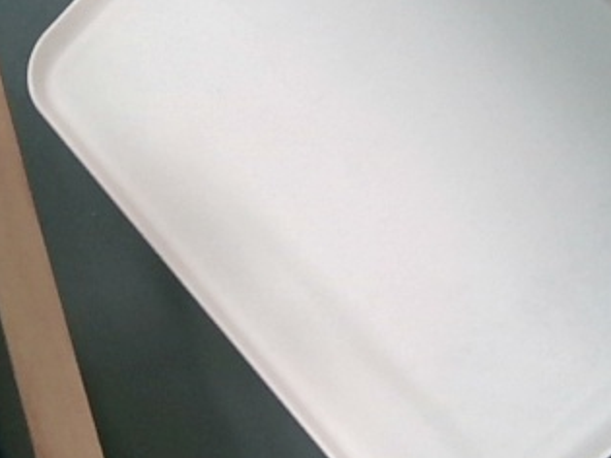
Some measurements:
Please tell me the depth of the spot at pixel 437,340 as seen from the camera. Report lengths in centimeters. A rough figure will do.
I'd say 39 cm.
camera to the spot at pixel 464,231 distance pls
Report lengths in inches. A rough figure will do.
16 in from the camera.
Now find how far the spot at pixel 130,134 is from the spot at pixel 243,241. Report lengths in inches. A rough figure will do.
My estimate is 4 in.
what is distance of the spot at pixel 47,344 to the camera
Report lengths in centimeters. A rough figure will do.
25 cm from the camera.
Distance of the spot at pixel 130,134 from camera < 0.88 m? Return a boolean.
True
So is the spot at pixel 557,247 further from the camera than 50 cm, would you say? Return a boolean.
False
